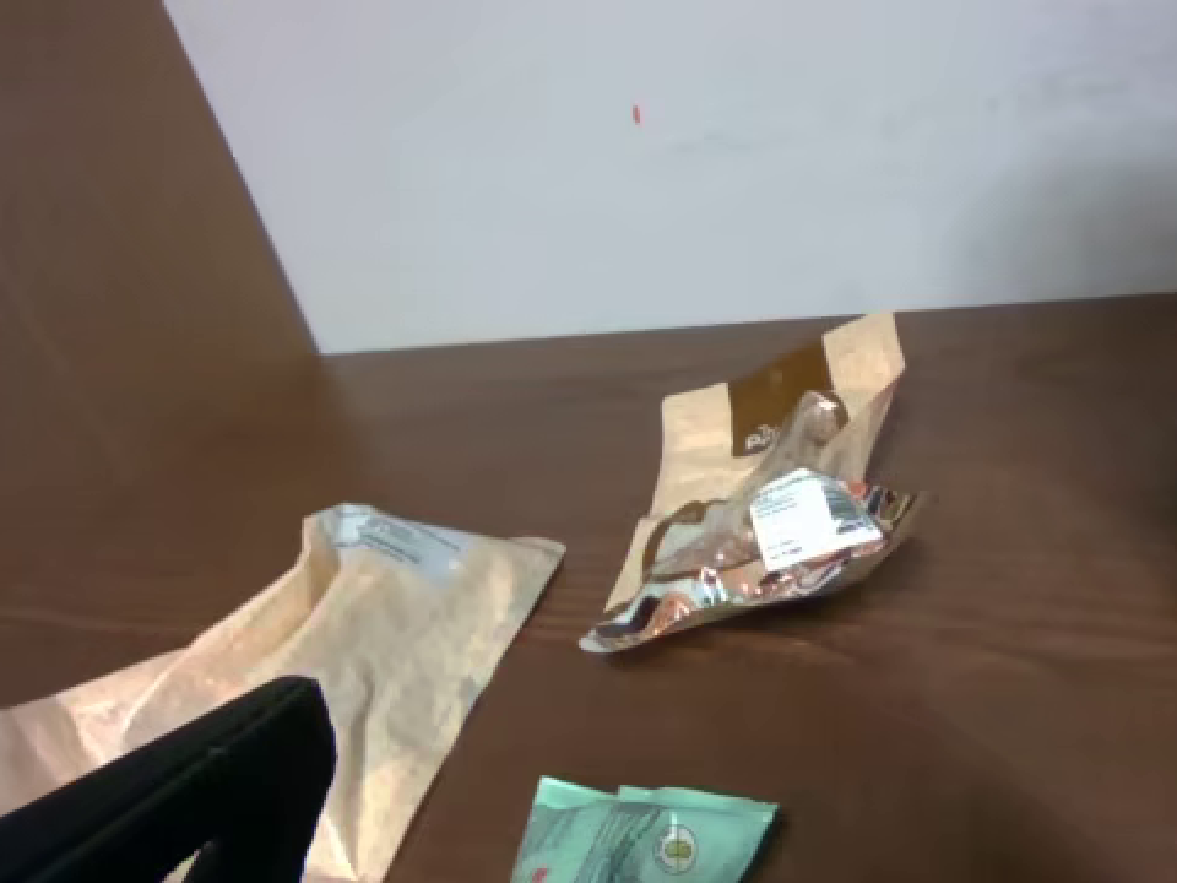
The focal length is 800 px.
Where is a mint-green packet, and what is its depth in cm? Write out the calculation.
Pixel: (641, 835)
Edges: (528, 830), (766, 830)
Apparent size = 766 − 528 = 238 px
Actual size ≈ 7.5 cm
Distance = focal length × actual size / apparent size = 800 × 7.5 / 238 = 25.2 cm
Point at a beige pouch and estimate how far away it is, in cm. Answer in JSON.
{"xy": [396, 609], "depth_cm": 35.1}
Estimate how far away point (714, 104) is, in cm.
56.2
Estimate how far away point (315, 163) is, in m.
0.644
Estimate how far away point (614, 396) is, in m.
0.570
